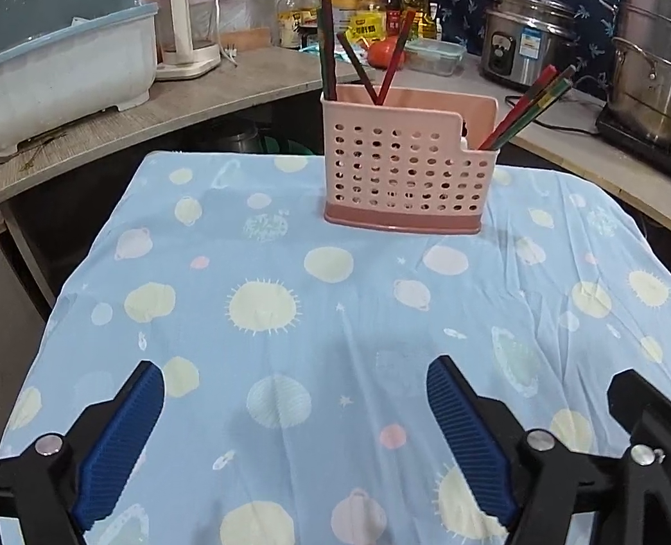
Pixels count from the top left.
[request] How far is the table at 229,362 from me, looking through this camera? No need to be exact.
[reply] About 31 cm.
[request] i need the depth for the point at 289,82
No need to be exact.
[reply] 70 cm.
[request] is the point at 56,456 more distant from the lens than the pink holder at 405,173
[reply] No.
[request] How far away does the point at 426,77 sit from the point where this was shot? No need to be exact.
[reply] Depth: 87 cm.
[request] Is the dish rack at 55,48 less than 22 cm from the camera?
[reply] No.
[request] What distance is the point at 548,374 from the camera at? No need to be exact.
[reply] The camera is 30 cm from the point at 548,374.
